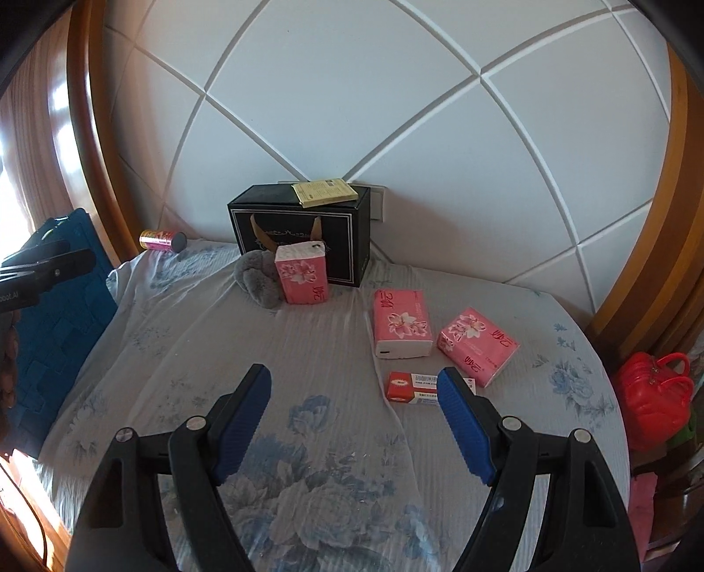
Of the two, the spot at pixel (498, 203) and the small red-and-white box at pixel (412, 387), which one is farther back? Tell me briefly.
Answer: The spot at pixel (498, 203) is farther.
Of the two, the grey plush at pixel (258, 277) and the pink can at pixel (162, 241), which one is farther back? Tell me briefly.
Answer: The pink can is farther.
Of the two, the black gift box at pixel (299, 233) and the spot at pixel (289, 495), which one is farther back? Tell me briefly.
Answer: The black gift box at pixel (299, 233) is farther.
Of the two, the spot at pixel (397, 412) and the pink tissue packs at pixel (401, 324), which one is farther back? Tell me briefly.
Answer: The pink tissue packs at pixel (401, 324) is farther.
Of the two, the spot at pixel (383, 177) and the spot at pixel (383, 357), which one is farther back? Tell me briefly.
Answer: The spot at pixel (383, 177) is farther.
